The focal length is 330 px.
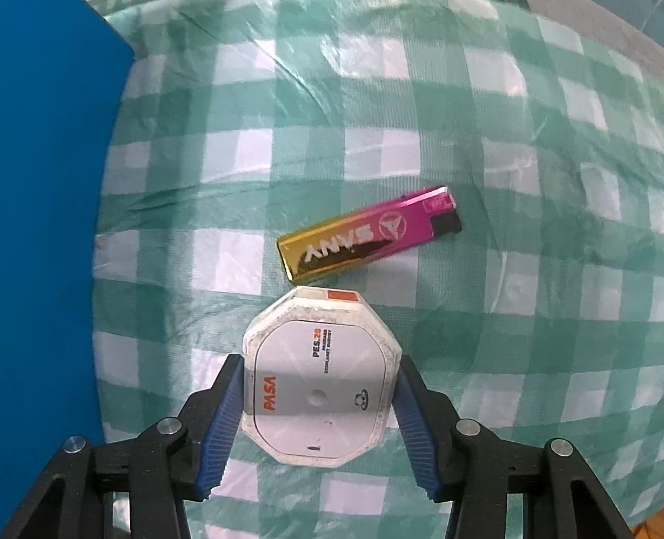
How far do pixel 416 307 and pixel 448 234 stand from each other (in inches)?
1.44

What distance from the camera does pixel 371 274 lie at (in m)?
0.15

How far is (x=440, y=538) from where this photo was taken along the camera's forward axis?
146 mm

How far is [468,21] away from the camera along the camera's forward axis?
0.14 metres

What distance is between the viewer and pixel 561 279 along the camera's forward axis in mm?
144

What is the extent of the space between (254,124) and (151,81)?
0.259 feet

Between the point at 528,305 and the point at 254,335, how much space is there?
0.426ft

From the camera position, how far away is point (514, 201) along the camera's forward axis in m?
0.15

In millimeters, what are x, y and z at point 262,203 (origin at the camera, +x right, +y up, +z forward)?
(-32, 31, 151)

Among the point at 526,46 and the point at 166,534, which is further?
the point at 526,46

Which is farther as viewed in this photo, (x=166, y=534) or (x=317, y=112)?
(x=317, y=112)

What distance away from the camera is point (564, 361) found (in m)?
0.14

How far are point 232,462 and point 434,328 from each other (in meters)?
0.13

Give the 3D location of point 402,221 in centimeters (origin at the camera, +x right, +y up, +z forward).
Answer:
(2.9, 2.0, 13.7)

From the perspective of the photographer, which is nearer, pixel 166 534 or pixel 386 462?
pixel 166 534

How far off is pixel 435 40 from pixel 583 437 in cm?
24.9

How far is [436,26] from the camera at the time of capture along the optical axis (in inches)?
5.76

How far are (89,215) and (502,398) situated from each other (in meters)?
0.24

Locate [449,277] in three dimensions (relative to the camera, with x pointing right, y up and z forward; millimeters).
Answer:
(54, -4, 148)

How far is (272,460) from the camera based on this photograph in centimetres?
15.1

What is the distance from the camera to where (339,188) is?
5.90 inches
